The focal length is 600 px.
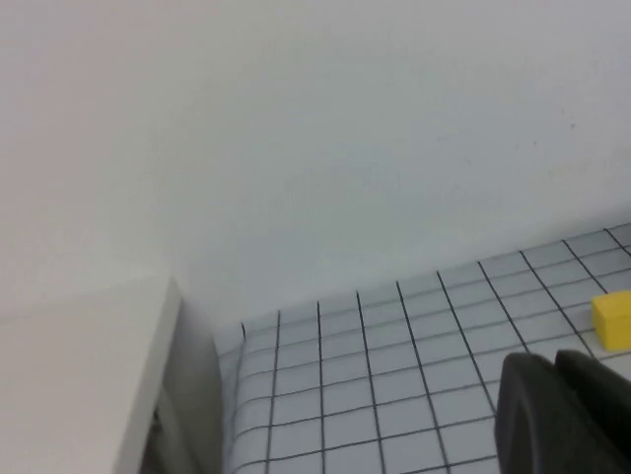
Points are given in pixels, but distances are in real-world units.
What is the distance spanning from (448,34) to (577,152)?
0.223 metres

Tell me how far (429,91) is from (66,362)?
0.495m

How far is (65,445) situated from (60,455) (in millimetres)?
11

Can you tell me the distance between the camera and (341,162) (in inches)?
28.33

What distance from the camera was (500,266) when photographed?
765 millimetres

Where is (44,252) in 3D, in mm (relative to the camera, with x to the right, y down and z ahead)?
(-336, 12, 743)

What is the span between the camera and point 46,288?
0.764m

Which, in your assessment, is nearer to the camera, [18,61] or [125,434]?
[125,434]

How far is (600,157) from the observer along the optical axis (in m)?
0.743

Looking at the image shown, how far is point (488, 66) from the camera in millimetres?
683

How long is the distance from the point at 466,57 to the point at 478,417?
1.276ft

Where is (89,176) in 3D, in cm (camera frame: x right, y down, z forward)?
(-26.7, -7.8, 70.6)

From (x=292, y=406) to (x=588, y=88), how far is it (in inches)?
19.44

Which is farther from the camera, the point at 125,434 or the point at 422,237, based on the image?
the point at 422,237

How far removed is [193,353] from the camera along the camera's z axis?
2.699 ft

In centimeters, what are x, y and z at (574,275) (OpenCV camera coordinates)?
(29.9, 3.8, 70.7)

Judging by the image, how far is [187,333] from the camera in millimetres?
809

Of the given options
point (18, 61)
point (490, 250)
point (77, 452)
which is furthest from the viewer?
point (490, 250)

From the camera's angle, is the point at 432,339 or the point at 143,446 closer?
the point at 143,446

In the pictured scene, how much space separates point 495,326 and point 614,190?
0.264m

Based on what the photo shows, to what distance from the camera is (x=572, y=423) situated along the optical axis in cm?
8.7

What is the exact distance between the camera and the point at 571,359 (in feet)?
0.359

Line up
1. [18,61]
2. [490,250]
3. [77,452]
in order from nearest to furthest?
[77,452], [18,61], [490,250]
